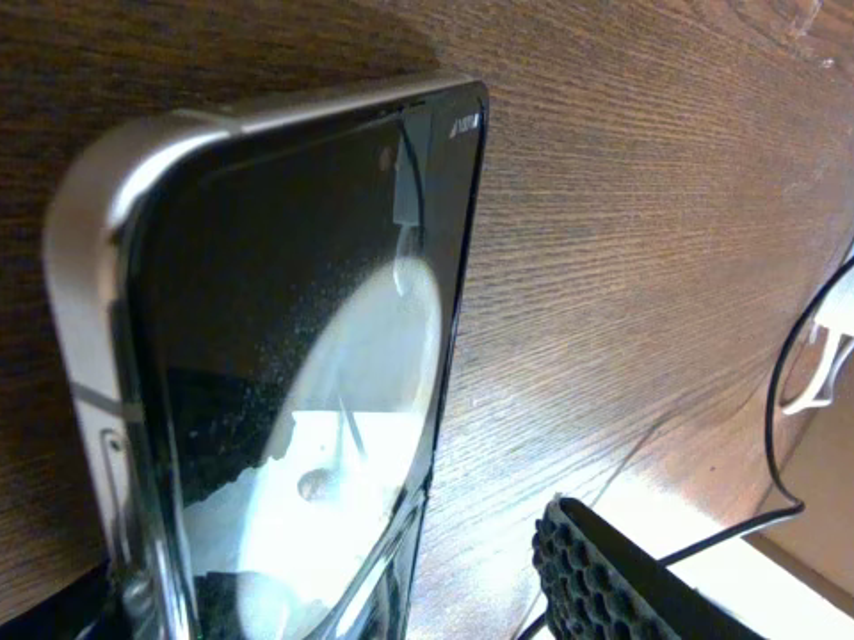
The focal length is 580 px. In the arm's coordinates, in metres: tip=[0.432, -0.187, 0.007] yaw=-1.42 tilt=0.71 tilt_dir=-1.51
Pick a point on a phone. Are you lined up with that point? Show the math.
Phone: at (260, 223)
Where the gripper would land, going straight down: (362, 497)
Offset right in the image ≈ -0.016 m
Offset up in the image ≈ 0.055 m
Image right, in the arm's axes = (cos(yaw), sin(yaw)) = (cos(-1.42), sin(-1.42)) = (0.150, -0.989)
Image up, in the arm's axes = (-sin(yaw), cos(yaw)) = (0.989, 0.150)
Move = offset right × image right + offset up × image up = -0.016 × (0.150, -0.989) + 0.055 × (0.989, 0.150) = (0.052, 0.024) m
New position = tip + move = (0.432, -0.187) + (0.052, 0.024) = (0.484, -0.163) m
Distance to move = √(0.052² + 0.024²) = 0.057 m
Lined up (within 0.02 m)? 0.057 ≥ 0.02, so no
